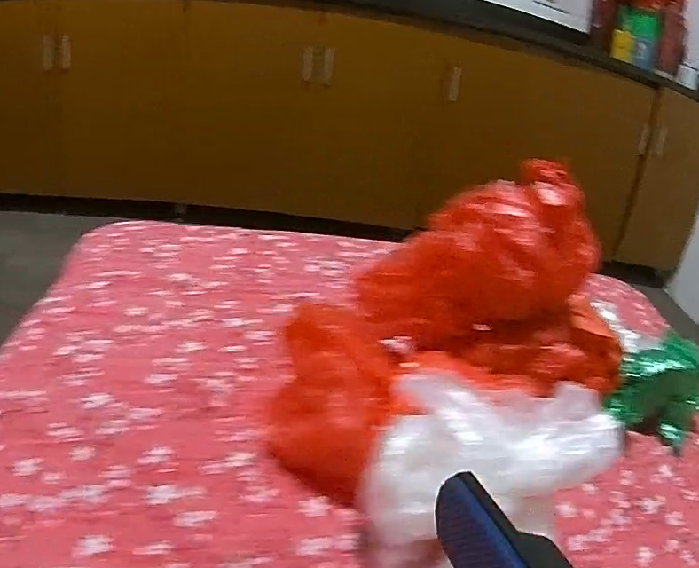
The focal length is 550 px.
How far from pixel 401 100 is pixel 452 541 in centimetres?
158.3

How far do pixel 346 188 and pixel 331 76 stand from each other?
1.144 feet

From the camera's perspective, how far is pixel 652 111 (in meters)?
1.64

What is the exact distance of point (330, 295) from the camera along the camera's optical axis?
15.76 inches

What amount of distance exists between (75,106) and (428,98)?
105.0 centimetres

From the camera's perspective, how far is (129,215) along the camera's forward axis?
167.9cm

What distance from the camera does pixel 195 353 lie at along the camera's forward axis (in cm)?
30.9

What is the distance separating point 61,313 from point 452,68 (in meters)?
1.47

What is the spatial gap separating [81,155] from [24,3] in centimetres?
52.4

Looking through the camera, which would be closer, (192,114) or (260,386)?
(260,386)

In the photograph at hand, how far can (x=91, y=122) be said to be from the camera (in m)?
1.47

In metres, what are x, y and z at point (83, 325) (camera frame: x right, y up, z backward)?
(-0.165, -0.025, -0.313)

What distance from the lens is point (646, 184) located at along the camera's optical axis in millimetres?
1761

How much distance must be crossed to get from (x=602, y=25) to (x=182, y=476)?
2319mm

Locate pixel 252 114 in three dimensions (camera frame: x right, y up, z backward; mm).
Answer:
(-266, 496, -1536)

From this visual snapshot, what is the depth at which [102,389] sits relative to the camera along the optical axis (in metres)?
0.27

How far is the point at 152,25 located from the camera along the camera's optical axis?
1.36m

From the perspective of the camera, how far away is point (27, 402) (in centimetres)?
24.3

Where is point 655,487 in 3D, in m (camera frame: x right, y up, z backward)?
(0.194, -0.114, -0.281)

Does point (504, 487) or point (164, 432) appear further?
point (164, 432)

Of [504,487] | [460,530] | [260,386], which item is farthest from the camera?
[260,386]

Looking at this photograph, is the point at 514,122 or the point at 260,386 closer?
the point at 260,386

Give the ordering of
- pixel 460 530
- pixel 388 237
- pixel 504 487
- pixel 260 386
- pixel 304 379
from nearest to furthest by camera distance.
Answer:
pixel 460 530 < pixel 504 487 < pixel 304 379 < pixel 260 386 < pixel 388 237
